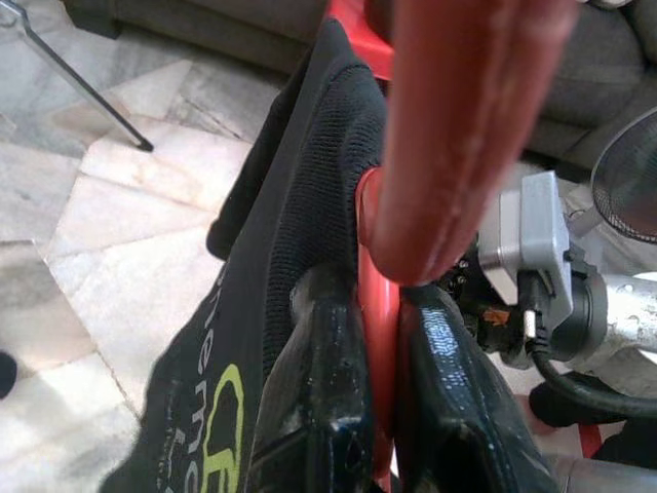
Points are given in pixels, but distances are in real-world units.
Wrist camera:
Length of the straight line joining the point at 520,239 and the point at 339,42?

11.1cm

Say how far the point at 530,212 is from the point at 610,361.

13.5cm

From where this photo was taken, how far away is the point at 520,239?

17.7cm

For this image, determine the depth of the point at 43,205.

91.1cm

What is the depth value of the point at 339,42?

16.6cm

